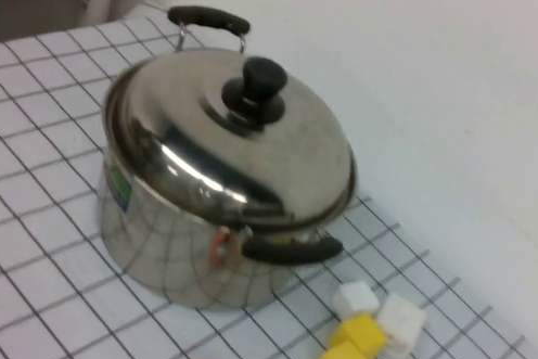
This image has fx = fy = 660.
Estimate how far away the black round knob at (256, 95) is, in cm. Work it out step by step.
True size ≈ 5.3 cm
Edges: (237, 117), (282, 68)
Size in pixels = √((282 - 237)² + (117 - 68)²) = 67 px
Depth = focal length × true size / size in pixels = 660 × 5.3 / 67 = 52.2 cm
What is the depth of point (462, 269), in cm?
76.9
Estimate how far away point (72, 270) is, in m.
0.59
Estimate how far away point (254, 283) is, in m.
0.59
